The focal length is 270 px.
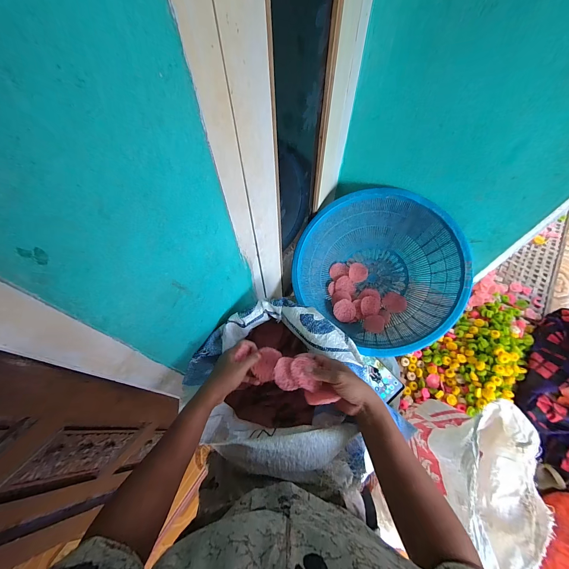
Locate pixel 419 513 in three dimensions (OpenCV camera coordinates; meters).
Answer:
(0.184, 0.312, 0.370)

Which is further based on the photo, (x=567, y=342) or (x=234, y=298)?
(x=567, y=342)

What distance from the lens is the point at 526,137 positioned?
1.653 feet

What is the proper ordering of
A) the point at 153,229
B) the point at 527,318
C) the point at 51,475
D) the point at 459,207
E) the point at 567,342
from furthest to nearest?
the point at 527,318 → the point at 567,342 → the point at 459,207 → the point at 51,475 → the point at 153,229

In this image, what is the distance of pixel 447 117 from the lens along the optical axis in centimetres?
55.6

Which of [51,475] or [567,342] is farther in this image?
[567,342]

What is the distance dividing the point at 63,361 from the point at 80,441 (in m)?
0.400

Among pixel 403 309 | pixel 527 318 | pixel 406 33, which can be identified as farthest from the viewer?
pixel 527 318

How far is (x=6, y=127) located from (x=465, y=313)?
1.860 meters

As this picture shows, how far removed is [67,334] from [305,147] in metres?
0.514

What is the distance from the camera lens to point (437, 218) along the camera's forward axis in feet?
2.343

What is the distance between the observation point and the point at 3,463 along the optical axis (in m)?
0.435

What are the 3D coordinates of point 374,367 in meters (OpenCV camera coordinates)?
(0.247, 0.227, 0.746)

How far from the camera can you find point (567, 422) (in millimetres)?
1155

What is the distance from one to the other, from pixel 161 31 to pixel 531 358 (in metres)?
1.850

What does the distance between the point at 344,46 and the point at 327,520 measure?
71.7 centimetres

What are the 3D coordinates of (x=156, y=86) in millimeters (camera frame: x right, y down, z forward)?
(-111, -170, 234)

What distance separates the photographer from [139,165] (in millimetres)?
255

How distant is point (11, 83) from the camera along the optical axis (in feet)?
0.538

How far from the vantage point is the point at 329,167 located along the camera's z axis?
702 millimetres

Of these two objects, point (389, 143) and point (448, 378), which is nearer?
point (389, 143)

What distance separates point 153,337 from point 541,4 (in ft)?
2.430

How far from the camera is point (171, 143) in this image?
0.272m
